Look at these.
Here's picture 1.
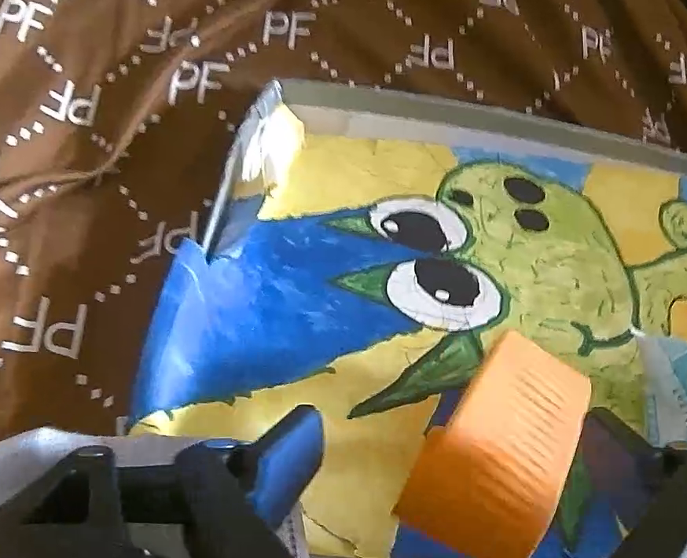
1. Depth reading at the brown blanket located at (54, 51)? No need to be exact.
29 cm
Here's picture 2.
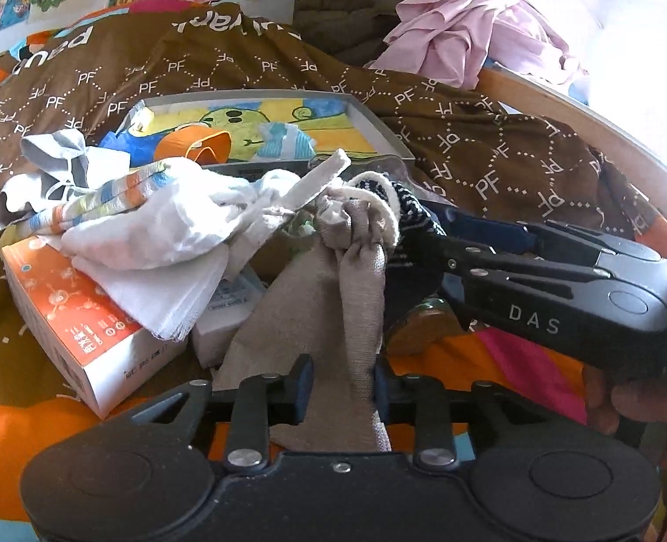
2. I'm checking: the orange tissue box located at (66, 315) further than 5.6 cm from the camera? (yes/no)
yes
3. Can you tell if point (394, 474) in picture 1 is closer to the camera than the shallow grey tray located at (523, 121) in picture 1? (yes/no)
yes
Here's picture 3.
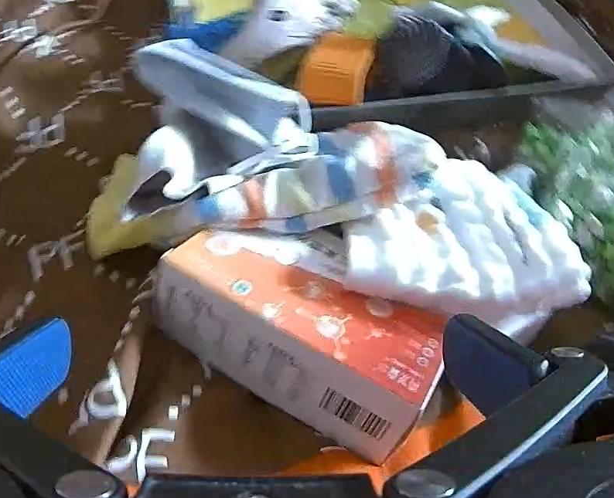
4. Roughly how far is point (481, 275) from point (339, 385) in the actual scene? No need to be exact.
8 cm
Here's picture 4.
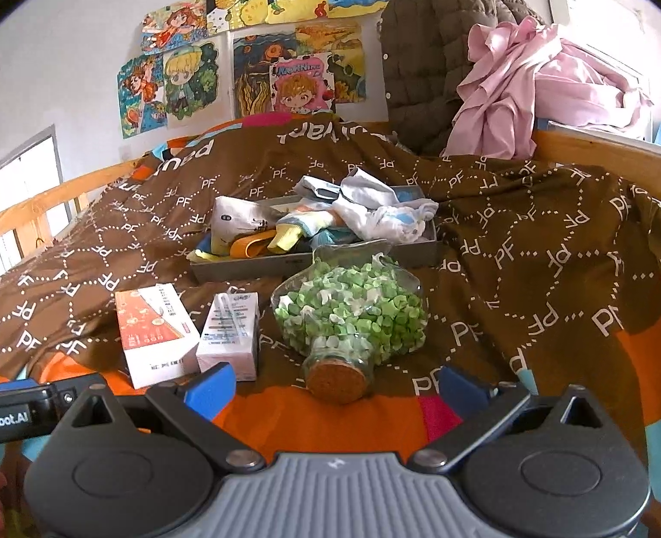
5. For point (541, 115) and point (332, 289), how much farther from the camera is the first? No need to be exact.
15 cm
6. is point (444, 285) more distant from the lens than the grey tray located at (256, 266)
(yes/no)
no
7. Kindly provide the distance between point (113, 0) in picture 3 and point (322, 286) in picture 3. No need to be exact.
36 cm
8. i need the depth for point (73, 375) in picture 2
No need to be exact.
12 cm
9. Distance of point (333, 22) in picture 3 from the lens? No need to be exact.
41 cm
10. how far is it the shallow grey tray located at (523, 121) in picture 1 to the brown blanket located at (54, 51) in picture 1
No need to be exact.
28 cm
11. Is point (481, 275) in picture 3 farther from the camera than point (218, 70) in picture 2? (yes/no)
no
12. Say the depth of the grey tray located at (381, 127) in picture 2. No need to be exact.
41 cm
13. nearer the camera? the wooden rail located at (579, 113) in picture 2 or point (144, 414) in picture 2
point (144, 414) in picture 2
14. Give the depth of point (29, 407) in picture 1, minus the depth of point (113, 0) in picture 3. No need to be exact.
-27 cm
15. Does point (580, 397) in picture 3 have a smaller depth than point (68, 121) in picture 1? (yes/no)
yes
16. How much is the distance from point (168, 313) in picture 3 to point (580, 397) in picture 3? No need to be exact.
20 cm
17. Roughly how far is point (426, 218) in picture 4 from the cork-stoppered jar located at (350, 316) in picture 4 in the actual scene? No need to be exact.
23 cm
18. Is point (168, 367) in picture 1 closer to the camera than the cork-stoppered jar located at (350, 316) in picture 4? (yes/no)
yes
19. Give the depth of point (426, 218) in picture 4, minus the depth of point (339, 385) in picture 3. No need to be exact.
19 cm
